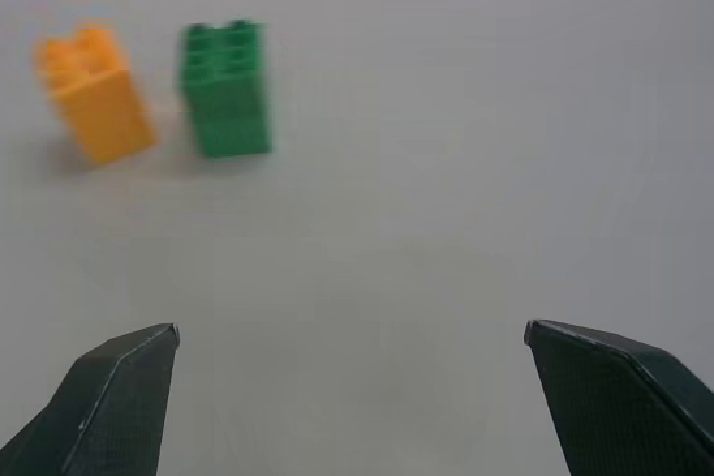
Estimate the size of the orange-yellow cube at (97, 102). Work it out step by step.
Actual span ≈ 5.1 cm
Opposite edges: (72, 38), (118, 157)
Apparent span = √((118 - 72)² + (157 - 38)²) = 128 px
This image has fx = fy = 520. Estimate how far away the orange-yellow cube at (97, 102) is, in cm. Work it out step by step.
Depth = focal length · actual span / apparent span = 520 · 5.1 / 128 = 20.7 cm
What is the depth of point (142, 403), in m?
0.080
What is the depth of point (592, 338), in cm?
8.1
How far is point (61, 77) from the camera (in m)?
0.207
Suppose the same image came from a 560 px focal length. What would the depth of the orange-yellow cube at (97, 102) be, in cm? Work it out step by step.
Depth = focal length · actual span / apparent span = 560 · 5.1 / 128 = 22.3 cm
